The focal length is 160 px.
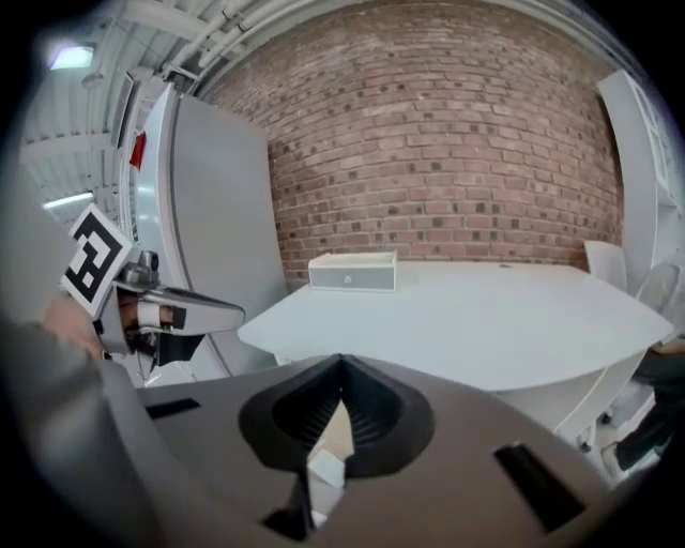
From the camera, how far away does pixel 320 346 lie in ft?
0.795

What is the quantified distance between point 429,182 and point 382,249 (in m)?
0.359

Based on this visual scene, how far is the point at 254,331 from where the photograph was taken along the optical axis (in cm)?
28.7

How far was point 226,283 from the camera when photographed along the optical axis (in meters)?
0.535

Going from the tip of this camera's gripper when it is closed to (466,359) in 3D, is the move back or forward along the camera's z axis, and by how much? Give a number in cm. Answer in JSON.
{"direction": "forward", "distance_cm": 6.9}

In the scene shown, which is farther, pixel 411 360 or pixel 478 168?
pixel 478 168

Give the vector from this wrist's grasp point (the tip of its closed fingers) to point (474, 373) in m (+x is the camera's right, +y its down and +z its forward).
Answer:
(0.171, 0.070, 0.045)

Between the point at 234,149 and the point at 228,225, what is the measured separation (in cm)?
33.8

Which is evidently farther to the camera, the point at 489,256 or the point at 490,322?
the point at 489,256

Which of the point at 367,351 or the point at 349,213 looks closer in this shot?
the point at 367,351

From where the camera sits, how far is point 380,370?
0.081 meters

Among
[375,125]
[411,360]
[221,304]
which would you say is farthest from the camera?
[375,125]

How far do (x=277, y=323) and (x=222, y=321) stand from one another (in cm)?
18.5

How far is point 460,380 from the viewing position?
0.487ft

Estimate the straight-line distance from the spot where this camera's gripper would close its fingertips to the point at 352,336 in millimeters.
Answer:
161

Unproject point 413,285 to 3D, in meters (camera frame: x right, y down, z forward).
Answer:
(0.196, 0.028, 0.434)

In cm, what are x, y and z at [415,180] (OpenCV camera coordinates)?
(30.1, -39.9, 59.0)

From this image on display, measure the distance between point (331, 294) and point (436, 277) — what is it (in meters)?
0.333

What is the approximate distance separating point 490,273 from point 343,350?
0.574 m

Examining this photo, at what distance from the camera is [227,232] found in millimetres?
531

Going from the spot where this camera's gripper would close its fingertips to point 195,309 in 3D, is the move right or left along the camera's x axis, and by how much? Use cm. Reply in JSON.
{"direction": "left", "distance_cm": 12.5}

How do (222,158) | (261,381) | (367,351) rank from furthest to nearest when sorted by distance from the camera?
(222,158) → (367,351) → (261,381)

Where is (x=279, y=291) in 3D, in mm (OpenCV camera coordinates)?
(-353, 90, 852)

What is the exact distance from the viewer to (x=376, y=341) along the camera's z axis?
24.0cm

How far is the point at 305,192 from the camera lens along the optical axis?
0.760 meters

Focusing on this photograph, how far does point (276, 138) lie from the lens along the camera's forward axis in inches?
27.98

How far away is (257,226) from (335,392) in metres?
0.773
